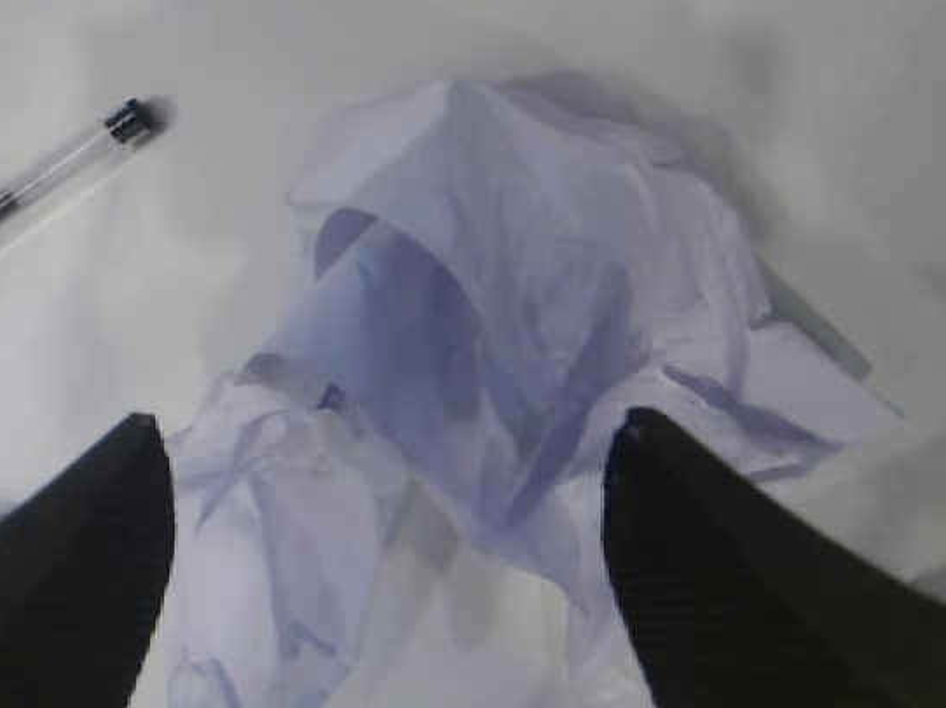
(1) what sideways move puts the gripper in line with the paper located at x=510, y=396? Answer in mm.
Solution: right by 20
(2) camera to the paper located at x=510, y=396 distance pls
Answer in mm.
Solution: 131
